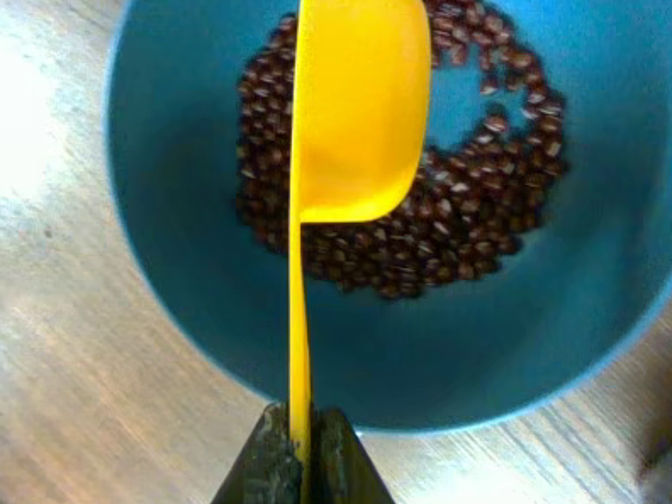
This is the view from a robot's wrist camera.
Looking through the camera, pixel (358, 143) is about 123 mm away.
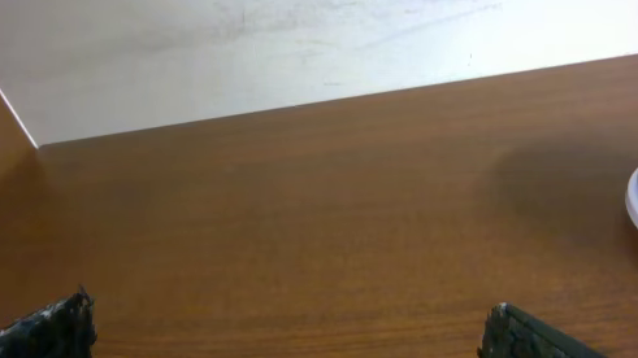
Looking through the camera, pixel (476, 142) is about 460 mm away.
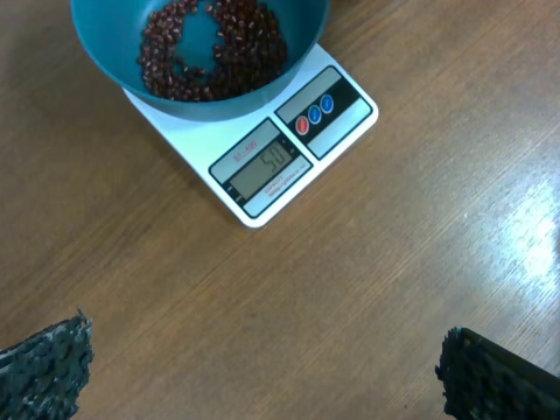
Looking through the camera, pixel (393, 289) is about 311 mm away.
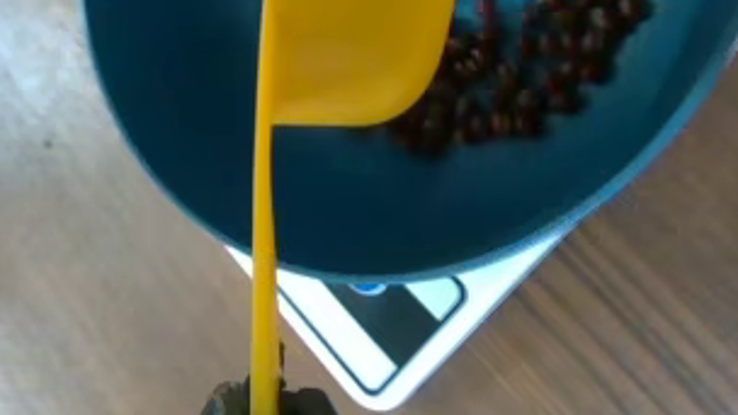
Looking through the camera, pixel (44, 151) is about 364 mm away.
